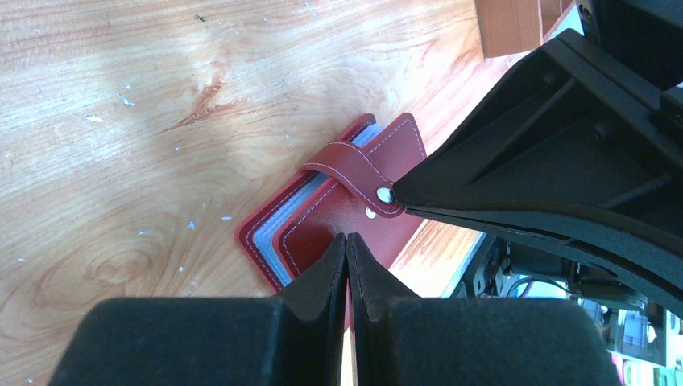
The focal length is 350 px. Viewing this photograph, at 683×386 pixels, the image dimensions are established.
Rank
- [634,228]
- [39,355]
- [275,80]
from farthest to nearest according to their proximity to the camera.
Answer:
[275,80] → [39,355] → [634,228]

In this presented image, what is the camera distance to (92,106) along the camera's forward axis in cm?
10.2

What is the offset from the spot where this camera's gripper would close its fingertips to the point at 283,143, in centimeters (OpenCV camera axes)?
(-2.8, -4.2, 0.7)

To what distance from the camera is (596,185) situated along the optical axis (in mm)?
97

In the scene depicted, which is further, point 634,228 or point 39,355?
point 39,355

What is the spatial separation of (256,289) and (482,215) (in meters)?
0.097

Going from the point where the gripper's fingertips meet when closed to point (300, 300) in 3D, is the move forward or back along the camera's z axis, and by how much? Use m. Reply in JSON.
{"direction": "back", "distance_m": 0.070}

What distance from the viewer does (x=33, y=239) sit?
3.72 inches

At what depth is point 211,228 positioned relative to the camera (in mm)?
133

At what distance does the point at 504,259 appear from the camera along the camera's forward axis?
1.200ft

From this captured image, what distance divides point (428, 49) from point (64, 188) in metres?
0.229

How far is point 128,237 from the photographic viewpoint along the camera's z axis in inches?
4.40

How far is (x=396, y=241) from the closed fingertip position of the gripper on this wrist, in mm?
40

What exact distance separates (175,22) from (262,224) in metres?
0.080

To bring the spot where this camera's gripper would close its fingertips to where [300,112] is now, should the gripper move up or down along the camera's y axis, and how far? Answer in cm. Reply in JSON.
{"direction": "up", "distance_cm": 5.8}

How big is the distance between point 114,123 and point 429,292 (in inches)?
9.28

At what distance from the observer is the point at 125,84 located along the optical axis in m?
0.108

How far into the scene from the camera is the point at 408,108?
0.764ft

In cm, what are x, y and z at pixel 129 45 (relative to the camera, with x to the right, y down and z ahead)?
(-6.9, -4.8, 10.9)

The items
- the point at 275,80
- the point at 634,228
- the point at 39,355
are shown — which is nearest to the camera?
the point at 634,228

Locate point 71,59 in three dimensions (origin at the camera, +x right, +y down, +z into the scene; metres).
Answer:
(-0.079, -0.039, 0.098)

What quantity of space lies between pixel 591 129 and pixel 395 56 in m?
0.138

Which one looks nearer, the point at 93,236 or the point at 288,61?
the point at 93,236

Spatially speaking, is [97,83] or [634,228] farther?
[97,83]

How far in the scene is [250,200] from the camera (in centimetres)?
14.6

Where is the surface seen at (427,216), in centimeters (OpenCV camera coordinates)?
(3.3, 0.8, 14.6)

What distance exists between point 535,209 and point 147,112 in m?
0.125
